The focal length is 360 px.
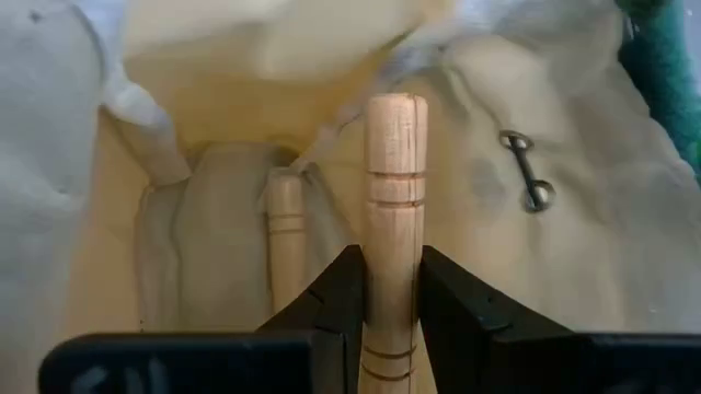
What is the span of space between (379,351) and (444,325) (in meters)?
0.025

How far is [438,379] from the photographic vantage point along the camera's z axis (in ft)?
0.271

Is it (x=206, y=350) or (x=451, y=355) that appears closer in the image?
(x=206, y=350)

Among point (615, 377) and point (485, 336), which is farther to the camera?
point (485, 336)

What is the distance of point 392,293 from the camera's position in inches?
3.63

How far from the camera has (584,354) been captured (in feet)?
0.122

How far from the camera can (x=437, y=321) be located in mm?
82

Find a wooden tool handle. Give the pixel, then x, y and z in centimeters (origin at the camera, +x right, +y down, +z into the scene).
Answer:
[393, 231], at (1.1, 0.8, 9.4)

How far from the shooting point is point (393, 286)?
92mm

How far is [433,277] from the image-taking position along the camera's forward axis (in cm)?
8.4

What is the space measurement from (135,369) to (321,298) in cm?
3.9

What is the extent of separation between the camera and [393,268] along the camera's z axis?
0.092 meters

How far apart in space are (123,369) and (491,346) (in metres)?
0.051

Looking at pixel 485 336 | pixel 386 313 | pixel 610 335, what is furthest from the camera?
pixel 386 313

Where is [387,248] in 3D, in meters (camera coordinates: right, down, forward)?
(0.009, 0.013, 0.093)

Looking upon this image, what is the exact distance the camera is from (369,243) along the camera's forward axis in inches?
3.75

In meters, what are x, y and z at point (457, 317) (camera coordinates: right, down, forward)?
(0.021, 0.024, 0.071)
